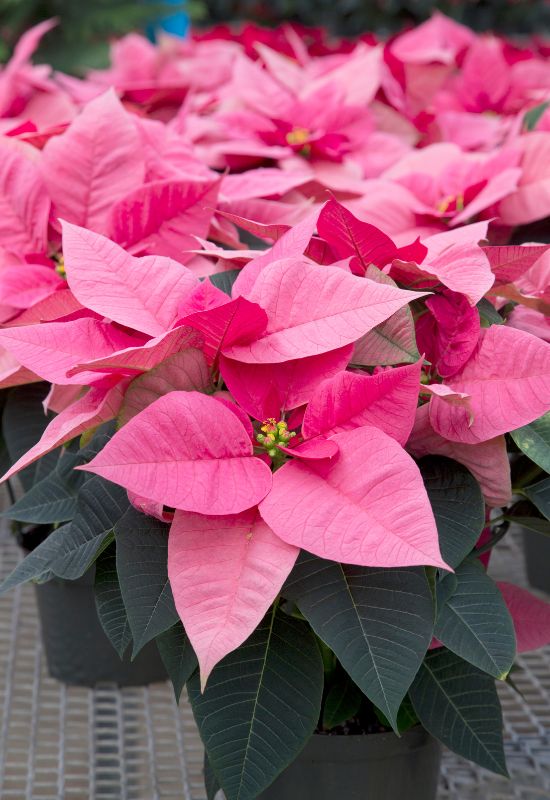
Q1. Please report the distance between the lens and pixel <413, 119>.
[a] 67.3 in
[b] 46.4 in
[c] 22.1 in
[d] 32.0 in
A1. [a]

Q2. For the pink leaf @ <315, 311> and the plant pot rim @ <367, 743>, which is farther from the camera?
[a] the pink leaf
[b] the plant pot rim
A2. [b]

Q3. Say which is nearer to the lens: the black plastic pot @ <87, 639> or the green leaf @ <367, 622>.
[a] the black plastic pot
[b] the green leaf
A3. [b]

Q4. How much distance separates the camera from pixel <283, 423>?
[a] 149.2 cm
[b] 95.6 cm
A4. [b]

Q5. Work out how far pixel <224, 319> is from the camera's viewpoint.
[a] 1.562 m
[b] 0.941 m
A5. [b]

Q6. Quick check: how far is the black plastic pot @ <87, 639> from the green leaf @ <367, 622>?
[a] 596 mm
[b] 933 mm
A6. [a]

